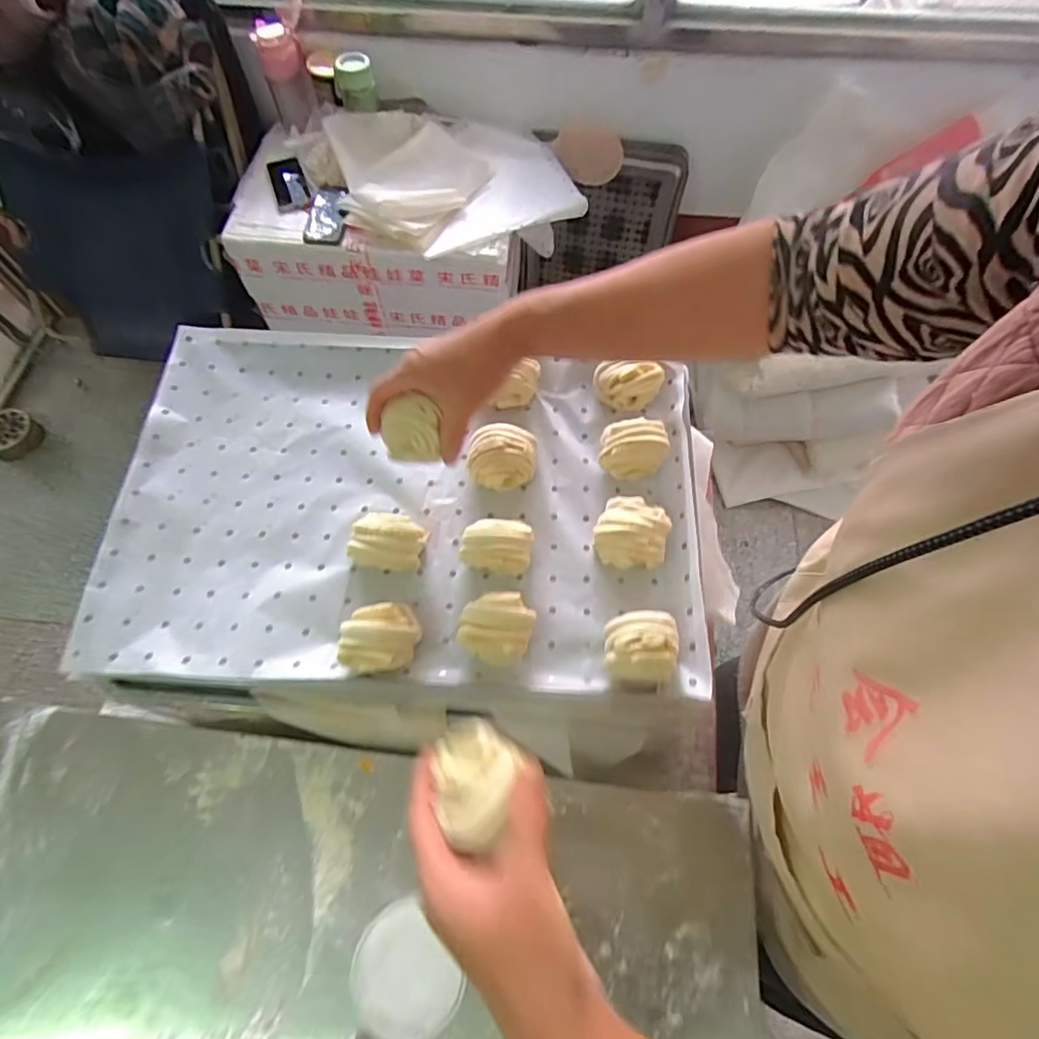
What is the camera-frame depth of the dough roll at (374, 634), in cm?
50.8
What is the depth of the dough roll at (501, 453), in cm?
59.0
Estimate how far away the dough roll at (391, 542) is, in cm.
55.3
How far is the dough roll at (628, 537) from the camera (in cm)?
55.5
